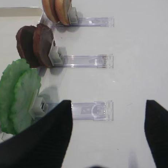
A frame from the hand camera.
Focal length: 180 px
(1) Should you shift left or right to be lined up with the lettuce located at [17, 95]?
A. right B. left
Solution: B
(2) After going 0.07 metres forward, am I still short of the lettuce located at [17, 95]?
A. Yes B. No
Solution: A
